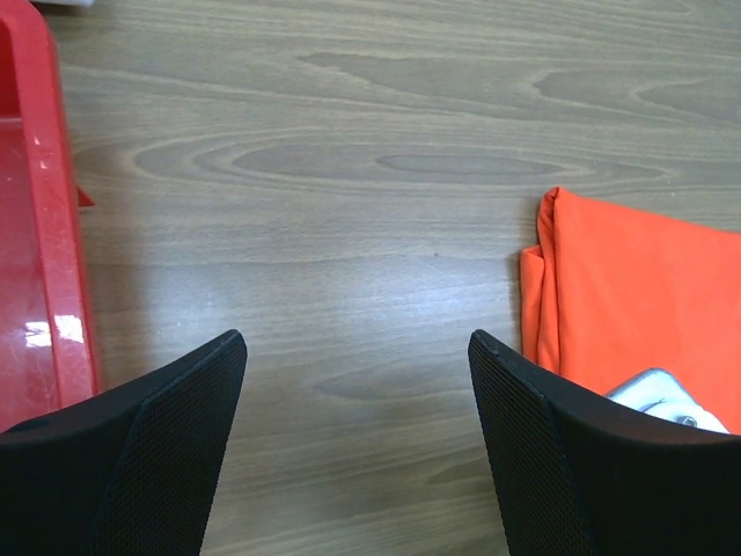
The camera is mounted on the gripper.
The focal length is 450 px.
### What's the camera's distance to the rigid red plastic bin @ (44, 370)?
The rigid red plastic bin @ (44, 370) sits about 234mm away.

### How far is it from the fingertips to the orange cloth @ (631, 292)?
281mm, roughly.

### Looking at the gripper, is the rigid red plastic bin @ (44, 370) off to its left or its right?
The answer is left.

